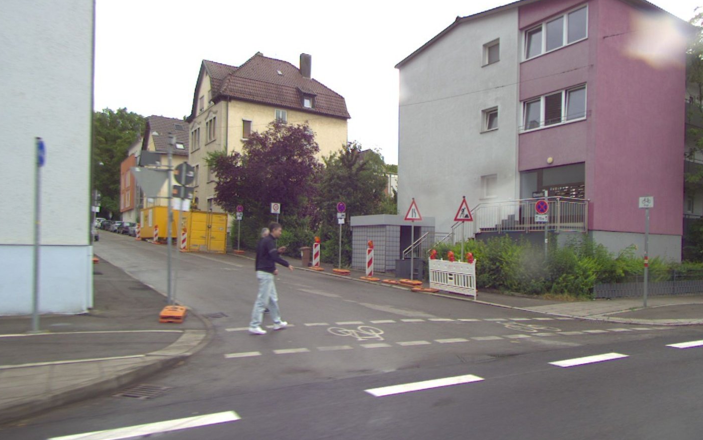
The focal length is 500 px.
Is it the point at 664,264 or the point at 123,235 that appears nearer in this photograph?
the point at 664,264

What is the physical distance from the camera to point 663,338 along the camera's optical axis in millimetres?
8382

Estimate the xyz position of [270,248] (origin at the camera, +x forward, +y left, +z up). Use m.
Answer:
(8.96, 1.48, -0.51)

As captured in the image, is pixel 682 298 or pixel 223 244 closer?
pixel 682 298

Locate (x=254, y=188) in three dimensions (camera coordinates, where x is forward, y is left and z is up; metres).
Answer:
(31.70, 6.27, 1.92)

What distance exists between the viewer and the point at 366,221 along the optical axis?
74.7 ft

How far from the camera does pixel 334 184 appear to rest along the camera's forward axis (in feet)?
83.9

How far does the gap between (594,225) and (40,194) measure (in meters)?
16.5

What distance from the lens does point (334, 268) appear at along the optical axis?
21.2m

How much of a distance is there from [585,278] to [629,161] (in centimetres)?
587

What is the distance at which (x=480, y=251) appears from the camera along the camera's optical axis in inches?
654

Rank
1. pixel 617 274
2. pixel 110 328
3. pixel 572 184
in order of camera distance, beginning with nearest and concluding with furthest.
pixel 110 328
pixel 617 274
pixel 572 184

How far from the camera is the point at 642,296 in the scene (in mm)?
14585

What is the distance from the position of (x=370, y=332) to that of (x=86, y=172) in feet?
21.8

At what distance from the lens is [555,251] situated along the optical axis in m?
15.4

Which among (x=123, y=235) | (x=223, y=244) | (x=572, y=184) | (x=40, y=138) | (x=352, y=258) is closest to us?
(x=40, y=138)

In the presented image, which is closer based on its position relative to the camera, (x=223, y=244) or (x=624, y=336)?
(x=624, y=336)

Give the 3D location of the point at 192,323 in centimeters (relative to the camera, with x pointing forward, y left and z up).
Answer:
(909, 297, -185)

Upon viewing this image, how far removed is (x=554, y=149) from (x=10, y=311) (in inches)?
674

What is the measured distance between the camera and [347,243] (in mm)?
23879

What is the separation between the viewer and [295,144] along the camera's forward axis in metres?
30.7

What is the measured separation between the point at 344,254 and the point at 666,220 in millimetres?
13538

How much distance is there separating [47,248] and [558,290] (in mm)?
13519
